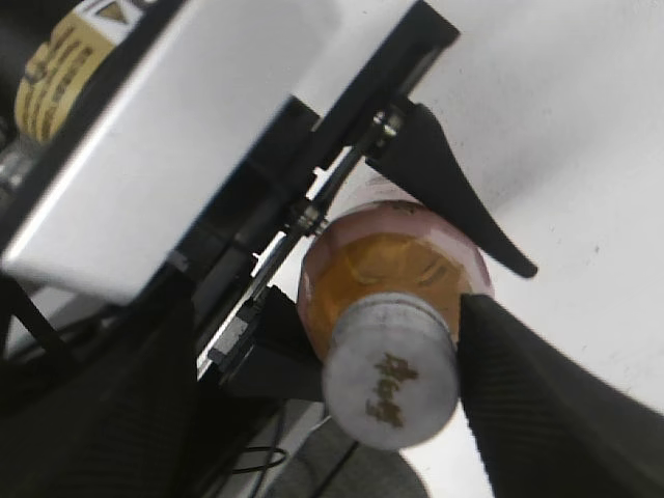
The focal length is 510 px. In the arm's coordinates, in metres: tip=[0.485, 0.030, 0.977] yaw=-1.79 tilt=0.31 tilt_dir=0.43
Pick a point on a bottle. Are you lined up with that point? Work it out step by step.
Bottle: pixel (388, 272)
Spot straight below the gripper: (329, 336)
Error right in the image ≈ 0.013 m
Error up in the image ≈ 0.010 m
Image right, in the arm's axes = (cos(yaw), sin(yaw)) = (cos(-1.79), sin(-1.79)) = (-0.217, -0.976)
Image up, in the arm's axes = (-sin(yaw), cos(yaw)) = (0.976, -0.217)
Move = error right × image right + error up × image up = 0.013 × (-0.217, -0.976) + 0.010 × (0.976, -0.217) = (0.007, -0.015) m
Target = tip + move = (0.485, 0.030) + (0.007, -0.015) = (0.492, 0.015) m
Distance to move = √(0.007² + (-0.015)²) = 0.017 m
Lined up (within 0.02 m)? 0.017 < 0.02, so yes
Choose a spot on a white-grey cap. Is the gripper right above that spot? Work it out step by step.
White-grey cap: pixel (390, 378)
Spot straight below the gripper: (329, 336)
Error right in the image ≈ 0.015 m
Error up in the image ≈ -0.003 m
Image right, in the arm's axes = (cos(yaw), sin(yaw)) = (cos(-1.79), sin(-1.79)) = (-0.217, -0.976)
Image up, in the arm's axes = (-sin(yaw), cos(yaw)) = (0.976, -0.217)
Move = error right × image right + error up × image up = 0.015 × (-0.217, -0.976) + (-0.003) × (0.976, -0.217) = (-0.006, -0.014) m
Target = tip + move = (0.485, 0.030) + (-0.006, -0.014) = (0.479, 0.016) m
Distance to move = √((-0.006)² + (-0.014)²) = 0.015 m
Lined up (within 0.02 m)? 0.015 < 0.02, so yes
